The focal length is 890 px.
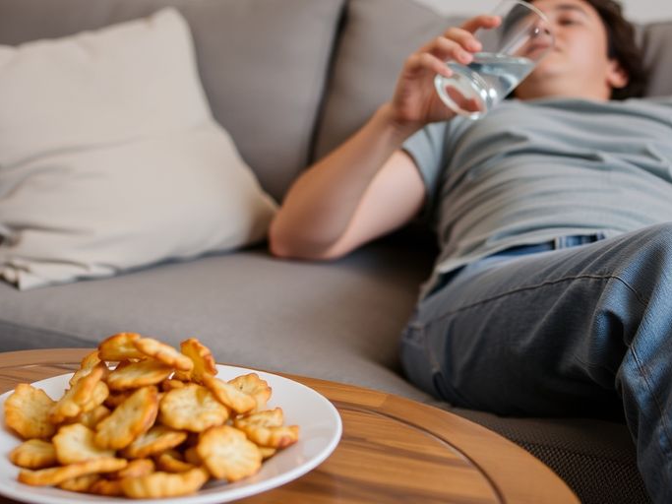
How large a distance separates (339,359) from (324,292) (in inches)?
10.4

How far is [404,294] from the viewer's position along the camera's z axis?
5.05 feet

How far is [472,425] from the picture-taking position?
29.7 inches

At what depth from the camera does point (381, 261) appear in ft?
5.59

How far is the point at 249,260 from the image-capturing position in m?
1.65

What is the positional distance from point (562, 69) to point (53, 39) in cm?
107

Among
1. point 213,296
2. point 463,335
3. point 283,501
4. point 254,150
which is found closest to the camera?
point 283,501

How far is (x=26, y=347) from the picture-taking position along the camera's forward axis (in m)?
1.34

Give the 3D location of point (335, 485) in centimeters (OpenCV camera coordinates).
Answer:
(0, 17, 64)

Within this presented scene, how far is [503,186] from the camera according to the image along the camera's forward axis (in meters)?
1.37

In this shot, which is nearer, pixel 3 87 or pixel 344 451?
pixel 344 451

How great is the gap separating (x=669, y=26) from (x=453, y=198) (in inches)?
22.6

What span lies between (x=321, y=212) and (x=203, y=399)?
835 mm

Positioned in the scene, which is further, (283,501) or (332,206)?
(332,206)

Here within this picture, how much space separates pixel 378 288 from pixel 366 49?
0.51 m

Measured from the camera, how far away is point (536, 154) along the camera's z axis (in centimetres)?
142

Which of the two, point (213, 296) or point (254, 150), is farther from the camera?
point (254, 150)

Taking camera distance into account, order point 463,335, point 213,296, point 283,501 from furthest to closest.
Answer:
point 213,296 → point 463,335 → point 283,501

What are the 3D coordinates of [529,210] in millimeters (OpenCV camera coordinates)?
(282, -61, 1287)

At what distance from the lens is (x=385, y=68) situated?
172 centimetres

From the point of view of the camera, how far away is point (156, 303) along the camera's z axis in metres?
1.36

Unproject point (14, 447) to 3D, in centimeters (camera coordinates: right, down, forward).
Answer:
(-23, 14, 64)

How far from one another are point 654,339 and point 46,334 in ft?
2.96
